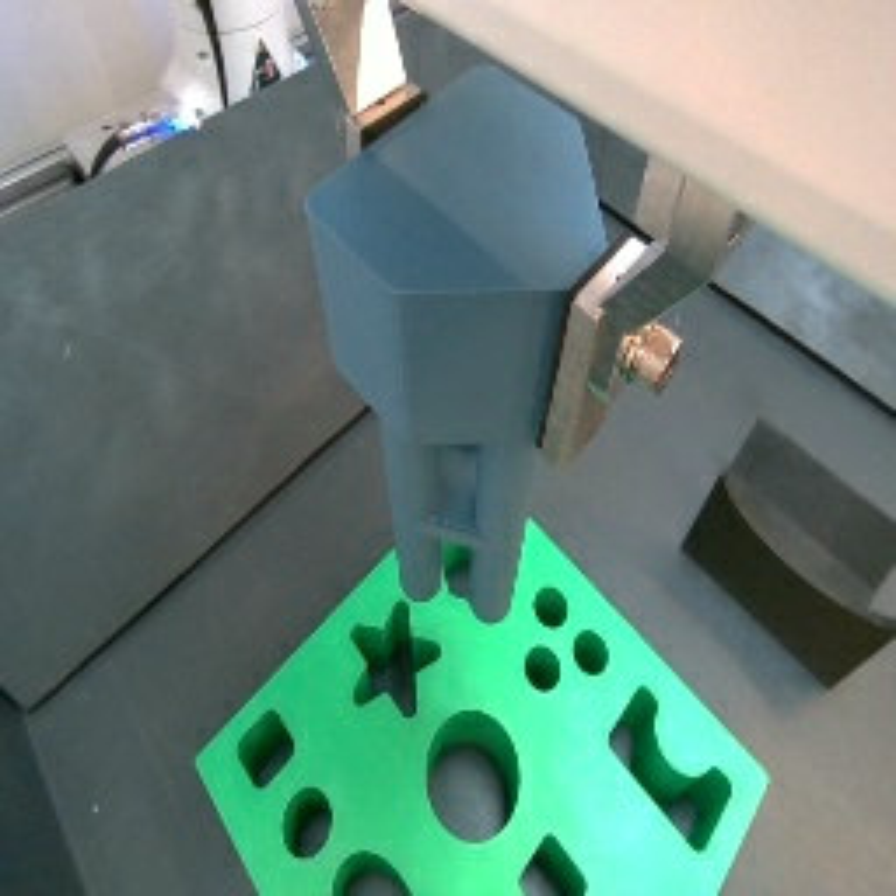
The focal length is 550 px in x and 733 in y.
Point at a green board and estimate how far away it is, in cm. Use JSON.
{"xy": [614, 778], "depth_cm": 30.4}
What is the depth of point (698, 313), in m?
0.556
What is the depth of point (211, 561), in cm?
41.8
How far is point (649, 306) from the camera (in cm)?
10.7
